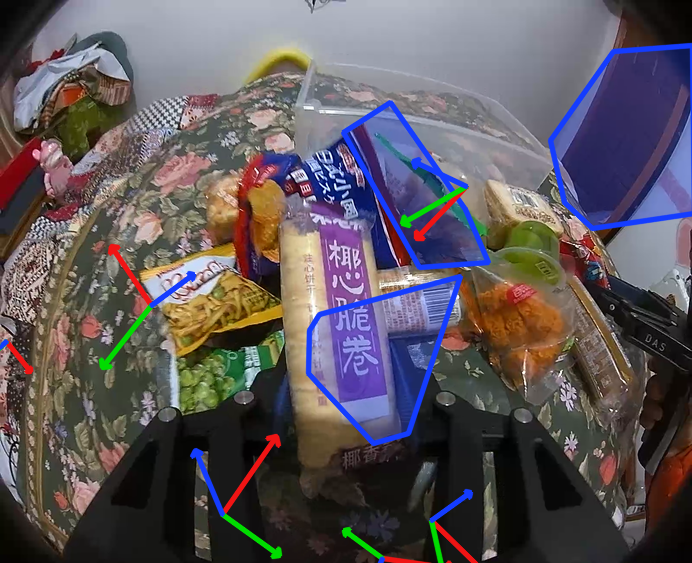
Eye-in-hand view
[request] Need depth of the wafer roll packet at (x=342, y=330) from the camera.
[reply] 9.4 cm.
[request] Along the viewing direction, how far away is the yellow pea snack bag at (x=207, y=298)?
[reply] 12.7 cm.
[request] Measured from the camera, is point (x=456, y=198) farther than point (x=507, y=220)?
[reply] No.
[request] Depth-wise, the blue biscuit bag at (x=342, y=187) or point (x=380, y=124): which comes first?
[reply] The blue biscuit bag at (x=342, y=187).
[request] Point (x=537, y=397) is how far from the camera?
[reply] 11.1 cm.
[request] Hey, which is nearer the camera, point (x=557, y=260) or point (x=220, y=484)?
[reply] Point (x=220, y=484).
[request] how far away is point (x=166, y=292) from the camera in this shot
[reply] 12.2 cm.
